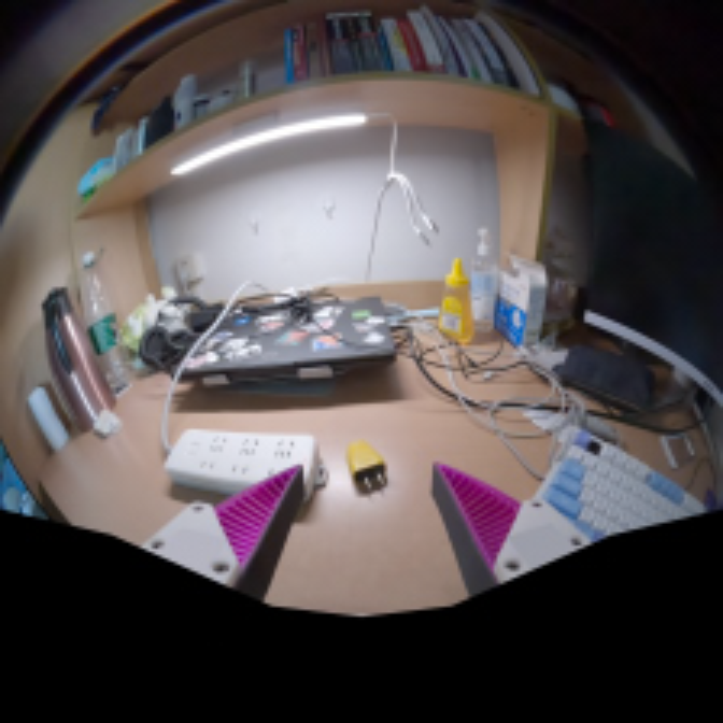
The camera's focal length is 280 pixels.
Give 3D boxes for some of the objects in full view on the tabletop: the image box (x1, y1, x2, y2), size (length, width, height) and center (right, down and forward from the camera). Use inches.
- yellow plug adapter: [345, 439, 387, 491], [1.8, 1.2, 0.8], [0.1, 4.1, 10.6] in

